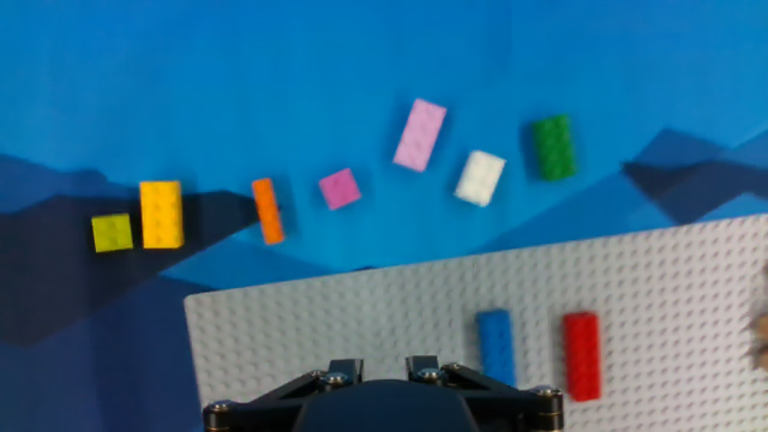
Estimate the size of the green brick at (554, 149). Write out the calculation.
Physical size ~ 3.1 cm
Opposite edges: (549, 119), (559, 178)
Size in the image = sqrt((559 - 549)**2 + (178 - 119)**2) = 60 px
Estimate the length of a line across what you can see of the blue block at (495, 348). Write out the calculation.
Physical size ~ 1.7 cm
Opposite edges: (481, 349), (512, 347)
Size in the image = sqrt((512 - 481)**2 + (349 - 347)**2) = 31 px
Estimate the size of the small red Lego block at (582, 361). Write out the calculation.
Physical size ~ 4.9 cm
Opposite edges: (580, 312), (585, 399)
Size in the image = sqrt((585 - 580)**2 + (399 - 312)**2) = 87 px
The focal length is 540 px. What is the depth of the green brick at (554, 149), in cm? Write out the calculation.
Depth = focal length * physical size / size in the image = 540 * 3.1 / 60 = 27.9 cm
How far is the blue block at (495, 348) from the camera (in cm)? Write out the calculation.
Depth = focal length * physical size / size in the image = 540 * 1.7 / 31 = 29.6 cm
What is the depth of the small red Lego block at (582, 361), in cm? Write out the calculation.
Depth = focal length * physical size / size in the image = 540 * 4.9 / 87 = 30.4 cm
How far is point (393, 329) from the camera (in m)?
0.29
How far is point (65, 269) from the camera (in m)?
0.27
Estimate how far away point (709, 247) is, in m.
0.31
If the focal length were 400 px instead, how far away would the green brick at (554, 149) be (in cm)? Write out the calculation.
Depth = focal length * physical size / size in the image = 400 * 3.1 / 60 = 20.7 cm
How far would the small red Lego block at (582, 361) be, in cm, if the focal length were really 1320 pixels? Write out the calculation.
Depth = focal length * physical size / size in the image = 1320 * 4.9 / 87 = 74.3 cm
